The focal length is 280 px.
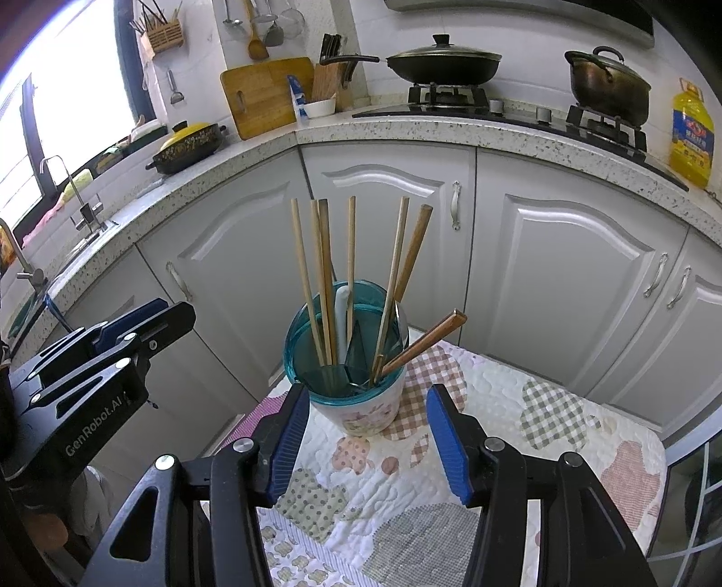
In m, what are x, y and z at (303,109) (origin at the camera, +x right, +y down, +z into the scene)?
(-0.209, -0.729, 0.739)

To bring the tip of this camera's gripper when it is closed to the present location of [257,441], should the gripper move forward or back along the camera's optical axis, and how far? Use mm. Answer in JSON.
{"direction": "back", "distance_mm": 54}

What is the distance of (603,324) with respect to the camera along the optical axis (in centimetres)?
44.9

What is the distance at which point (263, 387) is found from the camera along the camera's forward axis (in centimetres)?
83.5

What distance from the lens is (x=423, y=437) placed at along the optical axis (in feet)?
0.978

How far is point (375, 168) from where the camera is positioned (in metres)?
0.551

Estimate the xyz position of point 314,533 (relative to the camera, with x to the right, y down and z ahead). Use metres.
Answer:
(-0.054, 0.231, 0.234)

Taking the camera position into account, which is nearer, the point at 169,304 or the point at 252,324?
the point at 169,304

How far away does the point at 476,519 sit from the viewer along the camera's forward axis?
22.0cm

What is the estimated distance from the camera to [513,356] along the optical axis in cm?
69.9

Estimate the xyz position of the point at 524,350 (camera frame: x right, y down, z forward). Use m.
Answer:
(0.432, 0.080, 0.658)

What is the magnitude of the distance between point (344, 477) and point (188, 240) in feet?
1.720

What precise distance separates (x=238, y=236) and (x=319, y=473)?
53.5 cm

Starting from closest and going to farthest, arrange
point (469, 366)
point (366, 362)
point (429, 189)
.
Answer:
point (366, 362) < point (469, 366) < point (429, 189)

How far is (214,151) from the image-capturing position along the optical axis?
2.276 feet

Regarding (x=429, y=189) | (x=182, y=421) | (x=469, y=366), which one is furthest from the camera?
(x=182, y=421)

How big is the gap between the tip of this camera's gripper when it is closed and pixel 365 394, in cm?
10.0

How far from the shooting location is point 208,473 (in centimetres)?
6.1

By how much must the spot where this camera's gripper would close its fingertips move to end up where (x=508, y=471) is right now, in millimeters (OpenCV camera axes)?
(41, 7, -65)

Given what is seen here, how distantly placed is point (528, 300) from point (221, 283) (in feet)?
2.329

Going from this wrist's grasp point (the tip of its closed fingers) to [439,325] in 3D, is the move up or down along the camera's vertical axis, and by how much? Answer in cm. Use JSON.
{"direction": "up", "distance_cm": 3.3}

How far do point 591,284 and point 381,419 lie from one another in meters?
0.496

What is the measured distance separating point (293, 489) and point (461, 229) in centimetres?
55.2

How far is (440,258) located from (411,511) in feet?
1.770

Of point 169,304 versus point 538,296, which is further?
point 538,296

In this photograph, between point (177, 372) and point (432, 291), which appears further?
point (432, 291)

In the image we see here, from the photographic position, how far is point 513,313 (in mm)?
605
